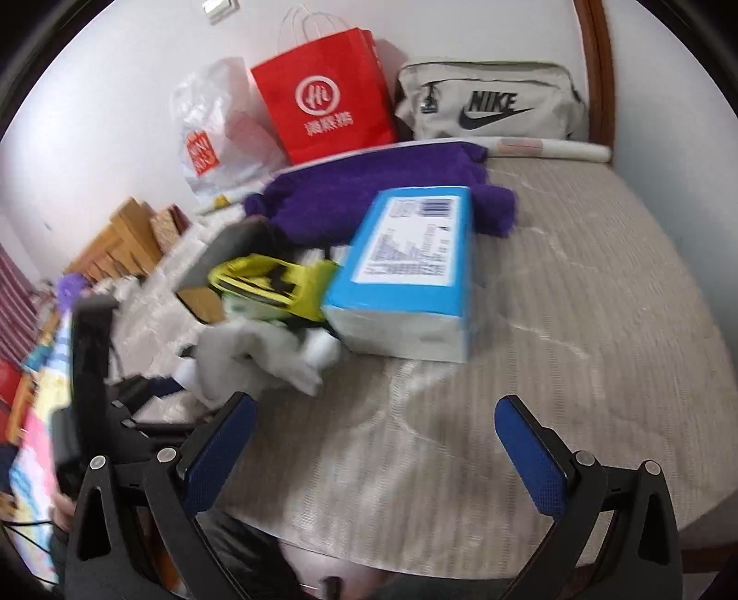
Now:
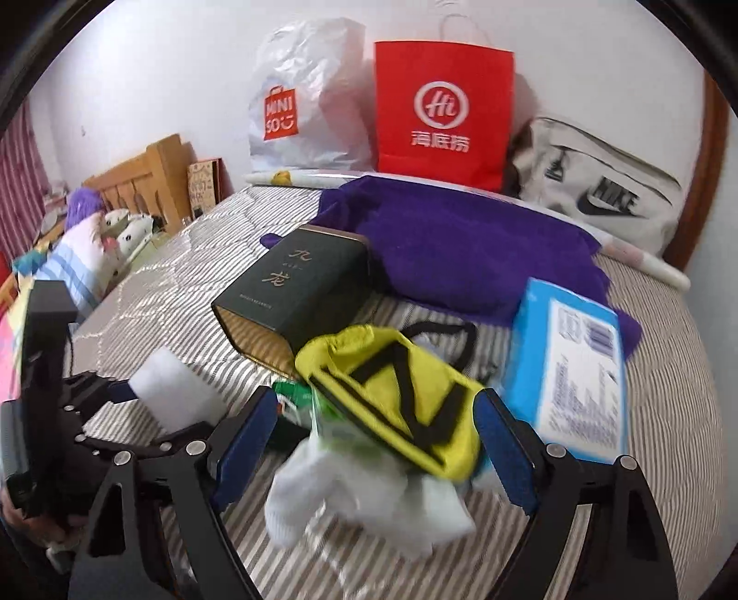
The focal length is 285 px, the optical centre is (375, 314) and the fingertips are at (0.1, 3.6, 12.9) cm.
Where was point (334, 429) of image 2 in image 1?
[236, 305]
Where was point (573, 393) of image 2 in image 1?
[393, 248]
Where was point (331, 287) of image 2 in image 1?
[243, 253]
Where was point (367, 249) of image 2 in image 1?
[262, 222]
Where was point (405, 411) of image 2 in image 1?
[272, 283]
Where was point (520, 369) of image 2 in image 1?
[352, 248]
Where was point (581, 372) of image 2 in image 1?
[406, 233]
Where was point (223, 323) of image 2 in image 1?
[188, 306]
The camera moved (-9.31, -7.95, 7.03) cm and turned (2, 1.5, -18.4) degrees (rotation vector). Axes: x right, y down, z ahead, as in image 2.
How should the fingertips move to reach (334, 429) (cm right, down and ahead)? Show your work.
In image 1: (236, 305)
Lens distortion: too large to triangulate
Depth by eye ≈ 12.4 cm
Right of the camera ≈ -1.9 cm
Down from the camera ≈ 5.3 cm
Offset = (right, down, depth) - fingertips = (-1.9, 5.3, 12.4) - (0.1, 3.6, 12.9) = (-2.0, 1.7, -0.5) cm
Would the fingertips close on that exact spot? maybe
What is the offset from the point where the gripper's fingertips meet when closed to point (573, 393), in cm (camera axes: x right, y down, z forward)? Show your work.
In image 1: (393, 248)
Lens distortion: too large to triangulate
Depth by eye ≈ 13.0 cm
Right of the camera ≈ 11.4 cm
Down from the camera ≈ 4.5 cm
Offset = (right, down, depth) - fingertips = (11.4, 4.5, 13.0) - (0.1, 3.6, 12.9) = (11.3, 0.9, 0.1) cm
Would the fingertips close on that exact spot? no
